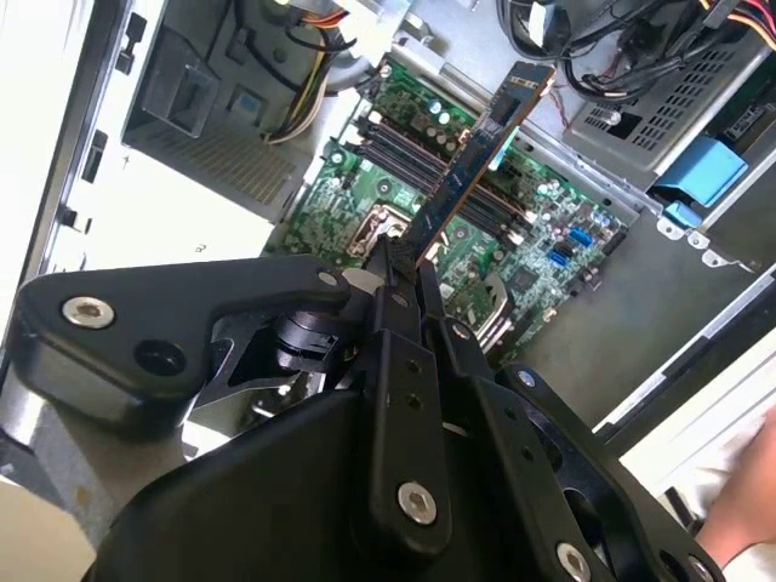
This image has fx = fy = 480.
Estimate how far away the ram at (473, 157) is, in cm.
14.4
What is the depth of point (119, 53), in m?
0.20
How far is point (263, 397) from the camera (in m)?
0.31
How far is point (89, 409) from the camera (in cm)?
6.4
